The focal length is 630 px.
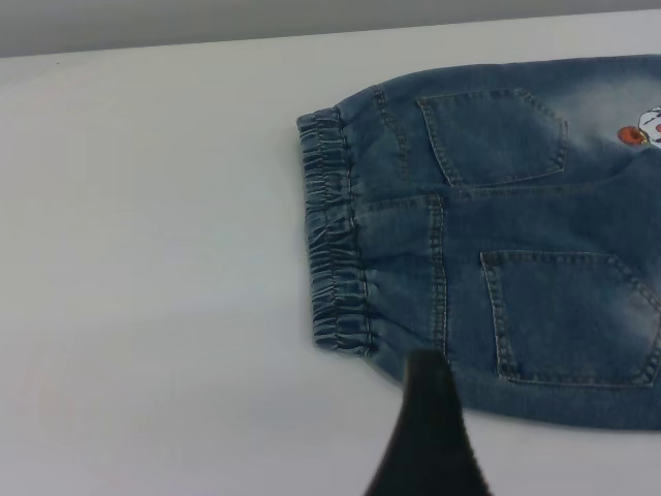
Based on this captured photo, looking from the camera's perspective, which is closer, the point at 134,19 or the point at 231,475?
the point at 231,475

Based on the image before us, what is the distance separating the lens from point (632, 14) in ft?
2.409

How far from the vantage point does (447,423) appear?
9.8 centimetres

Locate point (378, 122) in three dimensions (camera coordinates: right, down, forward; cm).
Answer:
(4.0, -12.7, 60.0)

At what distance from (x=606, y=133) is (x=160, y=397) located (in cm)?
46.5

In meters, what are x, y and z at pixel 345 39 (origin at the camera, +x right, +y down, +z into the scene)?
(0.009, -0.238, 0.699)

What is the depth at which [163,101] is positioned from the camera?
64.2cm

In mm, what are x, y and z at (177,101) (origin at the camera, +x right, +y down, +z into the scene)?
(-161, -156, 642)

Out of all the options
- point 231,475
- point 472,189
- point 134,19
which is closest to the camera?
point 231,475

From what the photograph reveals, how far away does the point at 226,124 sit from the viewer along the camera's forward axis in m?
0.623

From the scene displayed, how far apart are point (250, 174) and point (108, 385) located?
226 mm

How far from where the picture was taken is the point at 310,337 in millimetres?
484

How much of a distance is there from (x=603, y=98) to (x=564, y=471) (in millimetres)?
384

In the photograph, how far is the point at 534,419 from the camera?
0.445 meters

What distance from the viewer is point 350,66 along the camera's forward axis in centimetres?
67.4

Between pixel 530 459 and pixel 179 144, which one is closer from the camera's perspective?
pixel 530 459

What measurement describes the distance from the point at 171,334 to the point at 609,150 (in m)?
0.424

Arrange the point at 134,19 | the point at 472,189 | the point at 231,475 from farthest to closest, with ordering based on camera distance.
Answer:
the point at 134,19, the point at 472,189, the point at 231,475

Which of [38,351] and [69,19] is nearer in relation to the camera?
[38,351]

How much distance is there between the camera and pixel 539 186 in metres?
0.561

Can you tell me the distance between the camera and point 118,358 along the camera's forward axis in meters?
0.475

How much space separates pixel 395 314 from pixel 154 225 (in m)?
0.224

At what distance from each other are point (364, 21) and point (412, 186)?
0.292 m
